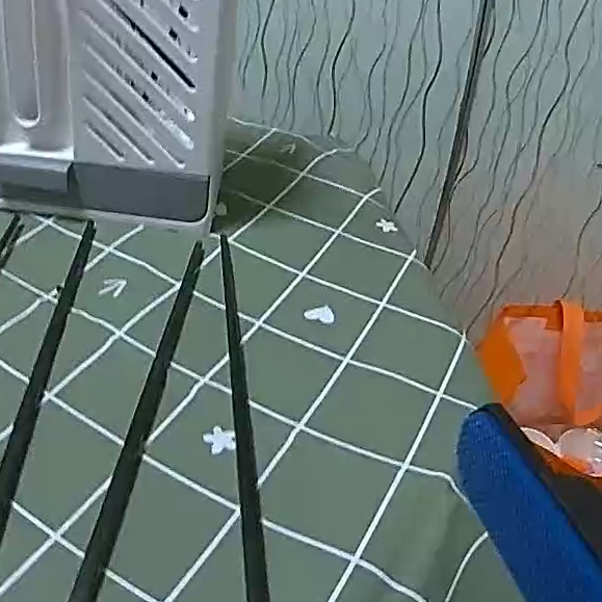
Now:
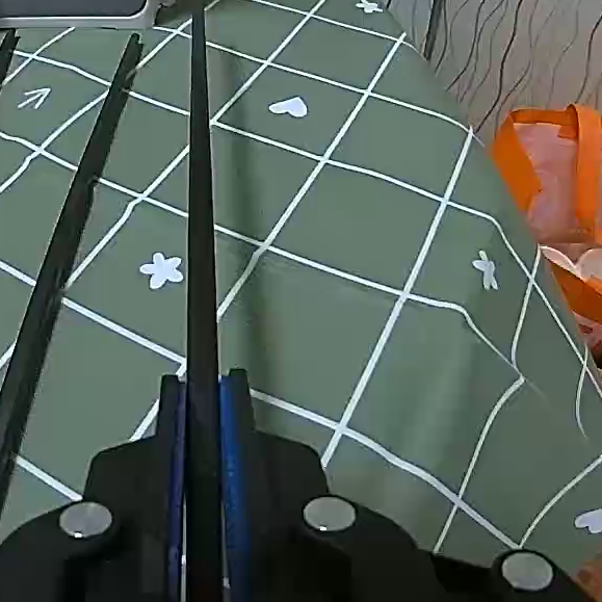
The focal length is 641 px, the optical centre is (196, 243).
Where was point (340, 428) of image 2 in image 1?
[355, 559]
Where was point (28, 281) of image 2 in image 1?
[116, 440]
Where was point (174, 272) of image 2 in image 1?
[229, 442]
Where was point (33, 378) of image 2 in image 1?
[121, 512]
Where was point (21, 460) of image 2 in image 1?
[110, 572]
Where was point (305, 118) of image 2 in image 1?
[332, 324]
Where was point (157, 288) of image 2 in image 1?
[217, 453]
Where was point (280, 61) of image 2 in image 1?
[313, 273]
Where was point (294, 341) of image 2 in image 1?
[321, 497]
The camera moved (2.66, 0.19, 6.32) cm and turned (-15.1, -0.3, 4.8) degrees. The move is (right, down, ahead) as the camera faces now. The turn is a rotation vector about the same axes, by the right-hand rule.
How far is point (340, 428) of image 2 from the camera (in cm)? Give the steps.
Same point in image 1: (355, 559)
Lens distortion: too large to triangulate
Depth by eye: about 16.6 cm
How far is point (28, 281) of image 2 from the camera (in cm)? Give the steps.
Same point in image 1: (116, 440)
Lens distortion: too large to triangulate
Depth by eye: about 20.5 cm
